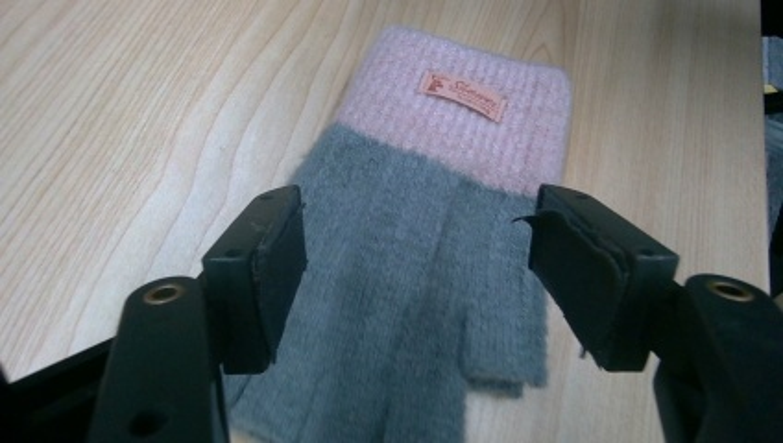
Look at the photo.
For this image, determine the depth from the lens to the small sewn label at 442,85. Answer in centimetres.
14.4 centimetres.
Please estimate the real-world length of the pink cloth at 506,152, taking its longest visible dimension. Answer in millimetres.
81 millimetres.
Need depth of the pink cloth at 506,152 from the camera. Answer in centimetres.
14.3 centimetres.
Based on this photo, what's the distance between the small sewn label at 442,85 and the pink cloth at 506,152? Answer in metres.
0.033 metres.
